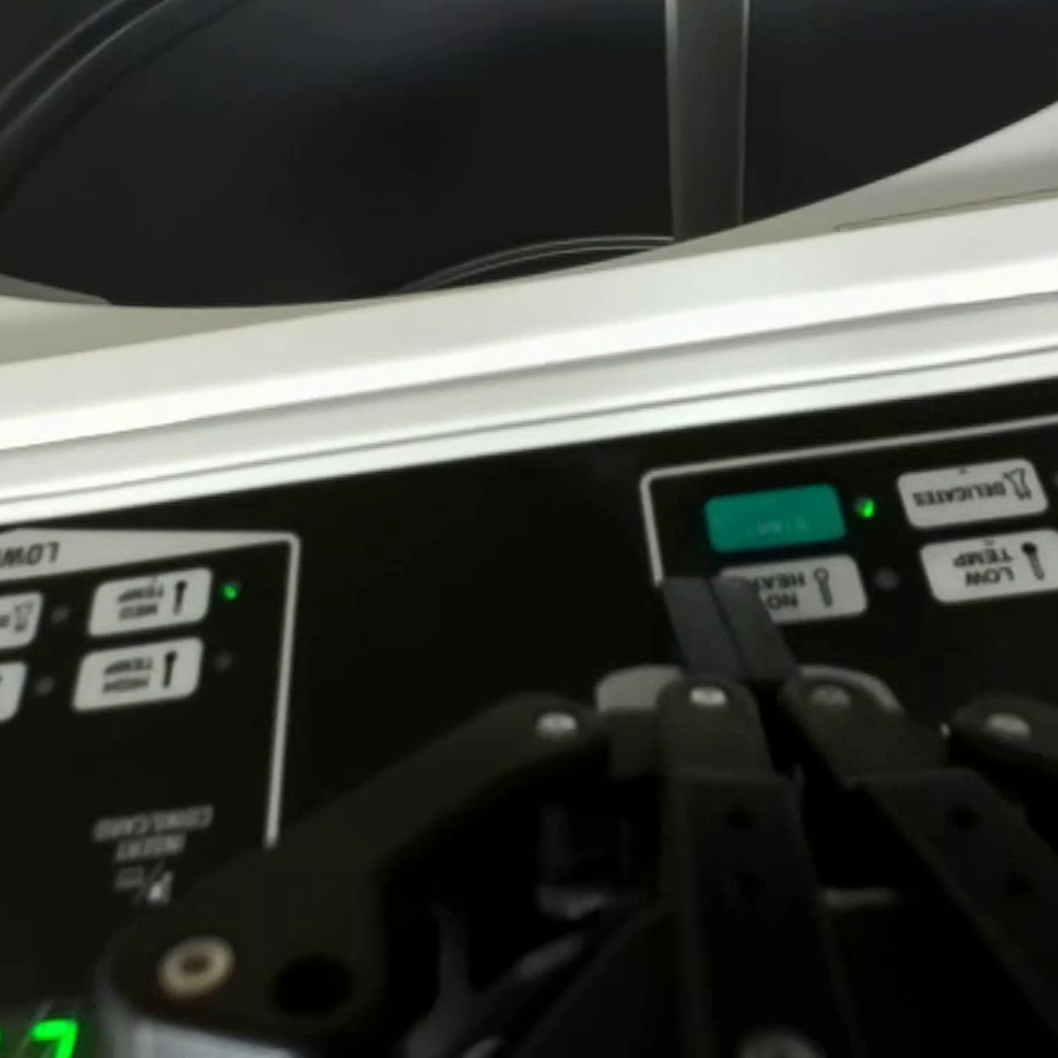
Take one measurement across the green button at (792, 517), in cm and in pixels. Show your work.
Real span ≈ 2.4 cm
Edge pixels: (708, 528), (842, 511)
Span in pixels = √((842 - 708)² + (528 - 511)²) = 135 px
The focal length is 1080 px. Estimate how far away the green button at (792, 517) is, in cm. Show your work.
Distance from the camera = focal length × real span / span in pixels = 1080 × 2.4 / 135 = 19.2 cm
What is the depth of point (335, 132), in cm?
81.5
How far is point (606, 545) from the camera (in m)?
0.20
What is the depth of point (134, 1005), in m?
0.08
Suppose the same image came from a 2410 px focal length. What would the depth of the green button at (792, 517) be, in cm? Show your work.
Distance from the camera = focal length × real span / span in pixels = 2410 × 2.4 / 135 = 42.8 cm
